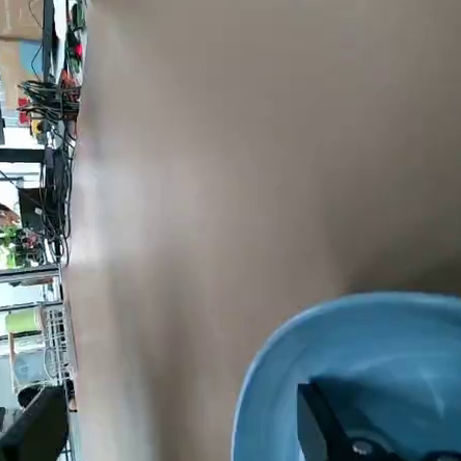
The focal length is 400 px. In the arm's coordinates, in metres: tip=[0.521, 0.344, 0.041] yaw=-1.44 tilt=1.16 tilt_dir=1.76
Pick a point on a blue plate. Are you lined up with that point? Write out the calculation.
Blue plate: at (419, 373)
Going straight down, the gripper lands at: (290, 368)
Offset right in the image ≈ 0.063 m
Offset up in the image ≈ 0.026 m
Image right, in the arm's axes = (cos(yaw), sin(yaw)) = (cos(-1.44), sin(-1.44)) = (0.130, -0.991)
Image up, in the arm's axes = (-sin(yaw), cos(yaw)) = (0.991, 0.130)
Move = offset right × image right + offset up × image up = 0.063 × (0.130, -0.991) + 0.026 × (0.991, 0.130) = (0.034, -0.059) m
Goal = tip + move = (0.521, 0.344) + (0.034, -0.059) = (0.555, 0.285) m
Length of the move = √(0.034² + (-0.059)²) = 0.068 m
Lined up (within 0.02 m)? 0.068 ≥ 0.02, so no
